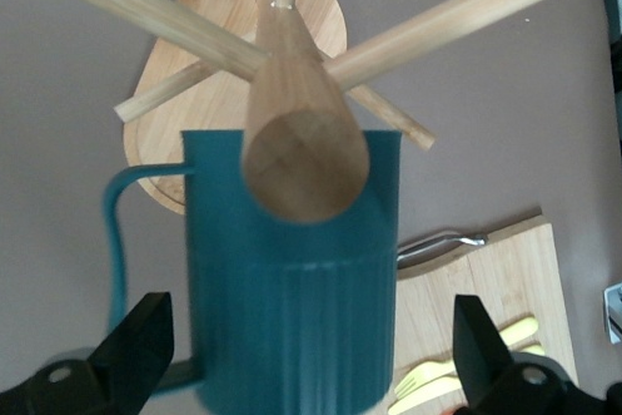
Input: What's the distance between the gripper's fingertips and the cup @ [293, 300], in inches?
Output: 2
